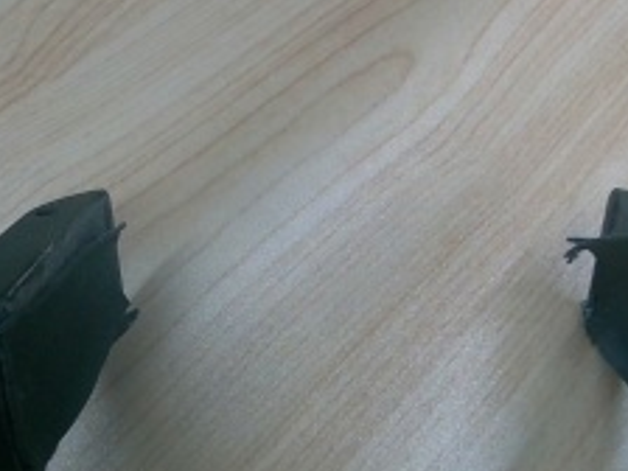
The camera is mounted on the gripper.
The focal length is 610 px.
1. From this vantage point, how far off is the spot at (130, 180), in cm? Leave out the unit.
11.4
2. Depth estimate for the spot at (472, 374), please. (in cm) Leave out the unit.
10.0
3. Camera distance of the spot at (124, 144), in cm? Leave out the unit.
11.7
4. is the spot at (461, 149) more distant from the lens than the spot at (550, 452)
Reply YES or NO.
YES
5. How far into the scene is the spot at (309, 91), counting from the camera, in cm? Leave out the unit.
12.2
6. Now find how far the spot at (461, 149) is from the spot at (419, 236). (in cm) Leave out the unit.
2.0
